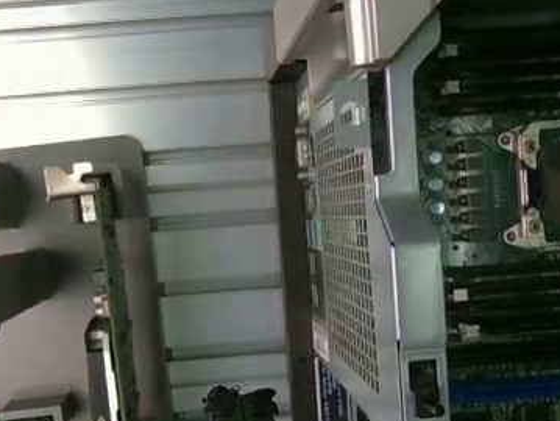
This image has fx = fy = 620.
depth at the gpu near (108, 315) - 280 millimeters.
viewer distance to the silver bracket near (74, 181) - 238 millimeters.
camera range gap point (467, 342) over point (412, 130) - 141 millimeters.
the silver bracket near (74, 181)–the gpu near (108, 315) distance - 74 millimeters.
